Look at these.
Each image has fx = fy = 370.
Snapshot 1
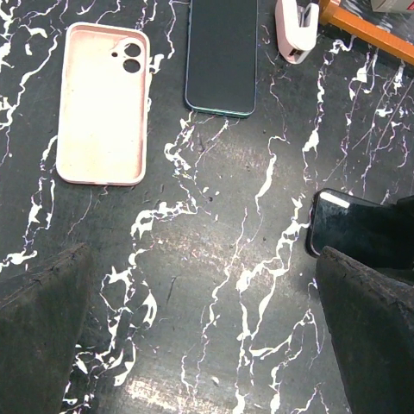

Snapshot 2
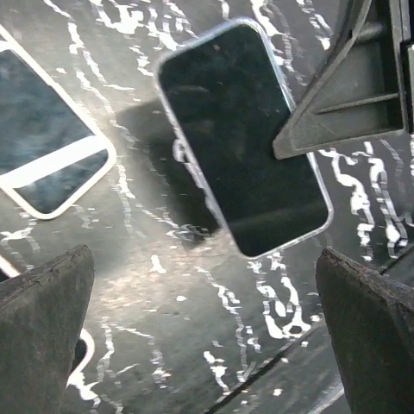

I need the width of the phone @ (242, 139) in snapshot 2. approximately 0.063 metres
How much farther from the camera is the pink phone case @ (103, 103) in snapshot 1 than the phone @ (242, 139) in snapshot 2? 0.102 metres
